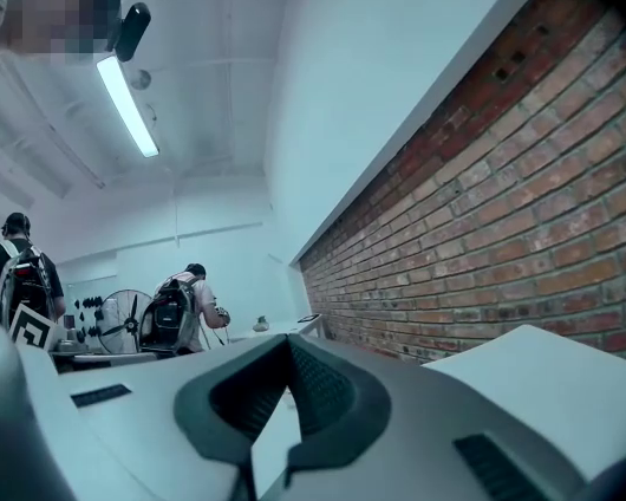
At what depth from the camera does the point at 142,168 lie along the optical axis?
5.875 feet

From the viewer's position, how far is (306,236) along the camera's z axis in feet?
4.793

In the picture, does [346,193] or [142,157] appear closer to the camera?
[346,193]

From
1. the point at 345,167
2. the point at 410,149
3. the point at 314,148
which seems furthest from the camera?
the point at 314,148

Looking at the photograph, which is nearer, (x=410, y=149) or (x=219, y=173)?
(x=410, y=149)

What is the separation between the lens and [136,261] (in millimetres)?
1752

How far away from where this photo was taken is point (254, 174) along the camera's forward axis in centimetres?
266.4

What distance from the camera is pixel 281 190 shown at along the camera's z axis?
192.6 cm

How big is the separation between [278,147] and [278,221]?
3.211ft

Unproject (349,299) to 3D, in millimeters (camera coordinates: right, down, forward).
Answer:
(265, 355, 1267)

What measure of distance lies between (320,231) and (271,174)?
4.867 ft

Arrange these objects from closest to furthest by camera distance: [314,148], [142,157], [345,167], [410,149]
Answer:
1. [410,149]
2. [345,167]
3. [314,148]
4. [142,157]

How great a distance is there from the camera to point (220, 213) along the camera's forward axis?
91.45 inches

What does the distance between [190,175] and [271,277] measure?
6.804 feet

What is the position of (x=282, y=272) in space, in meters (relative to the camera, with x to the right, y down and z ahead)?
(-0.399, 0.293, 2.327)

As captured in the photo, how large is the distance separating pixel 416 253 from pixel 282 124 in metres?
1.561

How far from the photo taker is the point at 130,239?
1771 millimetres

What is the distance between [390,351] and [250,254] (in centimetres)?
196.2

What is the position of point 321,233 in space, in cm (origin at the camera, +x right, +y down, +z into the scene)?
(6.9, -13.2, 136.1)

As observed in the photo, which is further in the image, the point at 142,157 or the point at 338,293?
the point at 142,157

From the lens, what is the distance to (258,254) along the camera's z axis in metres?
2.323

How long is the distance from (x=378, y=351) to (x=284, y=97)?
6.830 feet

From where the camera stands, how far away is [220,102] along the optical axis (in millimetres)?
1463
